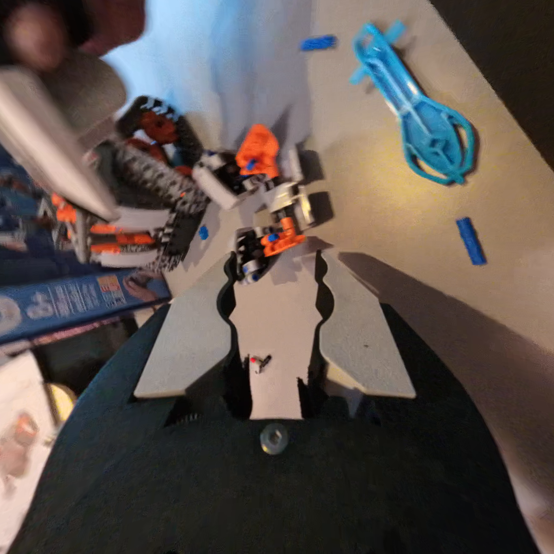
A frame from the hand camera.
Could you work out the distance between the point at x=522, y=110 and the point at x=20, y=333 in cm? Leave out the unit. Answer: 44.4
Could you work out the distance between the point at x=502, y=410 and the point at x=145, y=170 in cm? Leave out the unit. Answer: 29.8
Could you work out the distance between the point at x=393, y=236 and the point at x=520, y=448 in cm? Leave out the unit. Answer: 12.5
